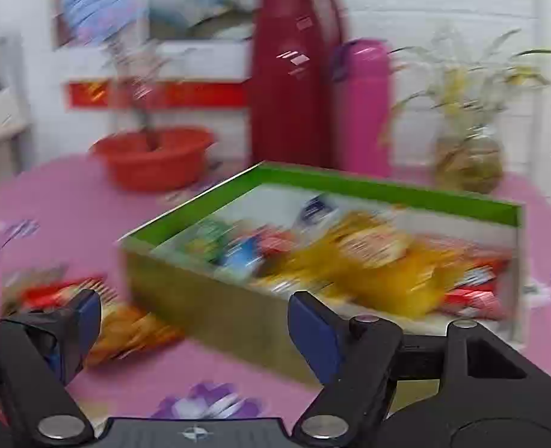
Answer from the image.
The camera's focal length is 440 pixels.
1. Report the depth value at point (x=403, y=156).
0.675 metres
2. Report the depth value at point (x=30, y=153).
0.835 metres
3. Report the depth value at point (x=440, y=276).
0.255 metres
4. Report the depth value at point (x=123, y=193).
0.604 metres
5. Report the depth value at point (x=198, y=233).
0.349 metres
